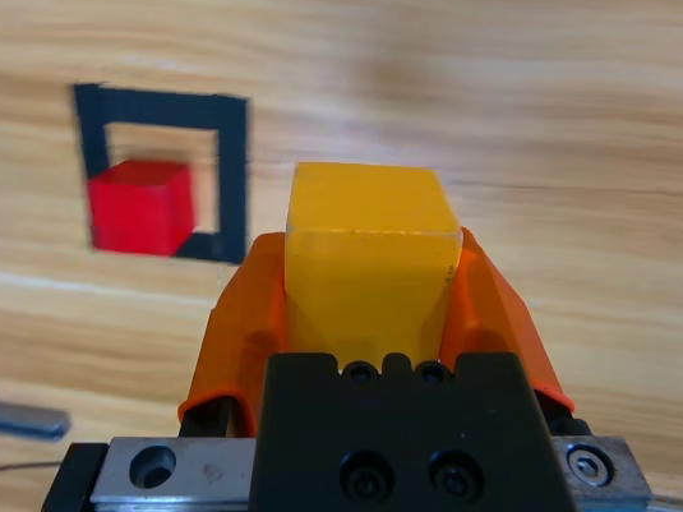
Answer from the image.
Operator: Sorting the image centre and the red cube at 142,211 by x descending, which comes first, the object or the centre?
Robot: the centre
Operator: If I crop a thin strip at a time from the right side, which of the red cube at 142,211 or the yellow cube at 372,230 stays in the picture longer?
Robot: the red cube
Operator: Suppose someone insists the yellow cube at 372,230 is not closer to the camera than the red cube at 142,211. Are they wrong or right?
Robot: wrong
